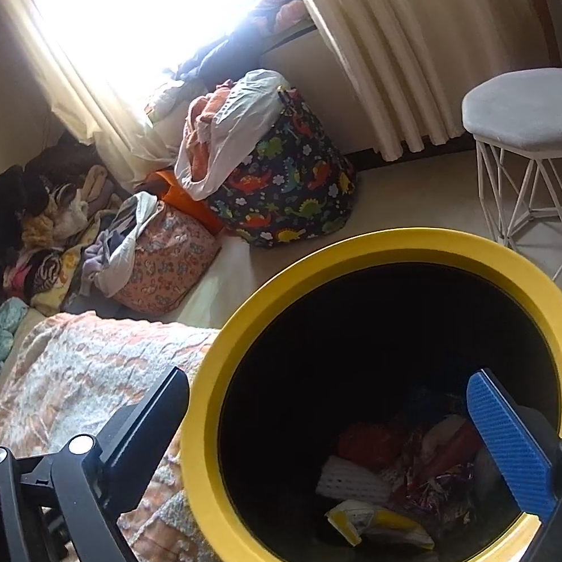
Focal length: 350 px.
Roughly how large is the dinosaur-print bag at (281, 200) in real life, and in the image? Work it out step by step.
True span ≈ 48.8 cm
Edge pixels: (252, 244), (326, 135)
Span in pixels = √((326 - 252)² + (244 - 135)²) = 132 px
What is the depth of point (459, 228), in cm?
98.7
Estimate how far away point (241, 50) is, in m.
1.080
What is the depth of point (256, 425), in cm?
25.9
